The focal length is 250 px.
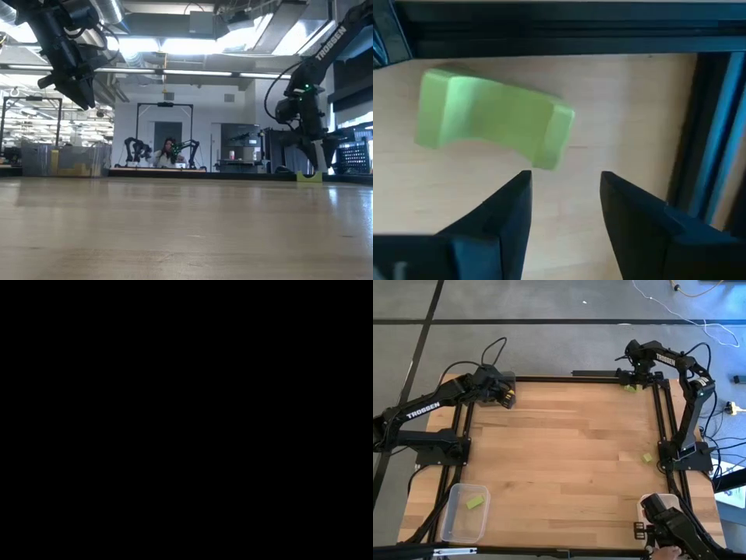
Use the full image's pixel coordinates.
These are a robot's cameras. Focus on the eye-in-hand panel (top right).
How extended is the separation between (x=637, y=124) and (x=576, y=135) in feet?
0.107

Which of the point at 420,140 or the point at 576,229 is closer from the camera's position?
the point at 420,140

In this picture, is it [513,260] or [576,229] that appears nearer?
[513,260]

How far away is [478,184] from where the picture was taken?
0.130m

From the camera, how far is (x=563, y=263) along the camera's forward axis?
0.549ft

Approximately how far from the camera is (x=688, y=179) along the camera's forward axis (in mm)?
147

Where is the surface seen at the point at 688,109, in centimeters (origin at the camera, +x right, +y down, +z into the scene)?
(6.8, -1.6, 13.6)

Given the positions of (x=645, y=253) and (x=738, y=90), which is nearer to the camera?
(x=645, y=253)

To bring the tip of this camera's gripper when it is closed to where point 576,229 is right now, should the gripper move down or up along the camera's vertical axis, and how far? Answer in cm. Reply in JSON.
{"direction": "down", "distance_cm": 3.7}

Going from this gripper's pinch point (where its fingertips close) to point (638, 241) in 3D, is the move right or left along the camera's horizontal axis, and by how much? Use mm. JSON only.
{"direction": "right", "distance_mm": 18}

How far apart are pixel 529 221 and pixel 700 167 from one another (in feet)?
0.335

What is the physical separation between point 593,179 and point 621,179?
5.3 centimetres

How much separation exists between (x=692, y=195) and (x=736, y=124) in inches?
1.75

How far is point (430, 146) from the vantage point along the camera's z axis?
0.338 feet

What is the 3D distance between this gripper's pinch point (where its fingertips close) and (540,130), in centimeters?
2.6

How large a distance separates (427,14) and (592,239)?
148mm

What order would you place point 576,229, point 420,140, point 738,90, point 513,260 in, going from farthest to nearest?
1. point 576,229
2. point 738,90
3. point 420,140
4. point 513,260

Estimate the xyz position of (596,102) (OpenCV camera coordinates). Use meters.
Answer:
(0.018, -0.018, 0.124)

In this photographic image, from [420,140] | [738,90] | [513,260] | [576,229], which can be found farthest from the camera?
[576,229]

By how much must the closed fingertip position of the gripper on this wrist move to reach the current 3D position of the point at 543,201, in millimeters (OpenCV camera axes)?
(-13, 16, 33)

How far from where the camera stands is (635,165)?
0.144 meters

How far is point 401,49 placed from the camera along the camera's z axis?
0.280 feet

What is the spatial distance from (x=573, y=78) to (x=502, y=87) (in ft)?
0.107

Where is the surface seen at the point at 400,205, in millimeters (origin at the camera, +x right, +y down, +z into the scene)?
(-84, 34, 127)

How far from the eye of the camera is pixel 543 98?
11.3 cm

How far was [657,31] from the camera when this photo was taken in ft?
0.356

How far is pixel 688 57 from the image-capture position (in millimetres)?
125
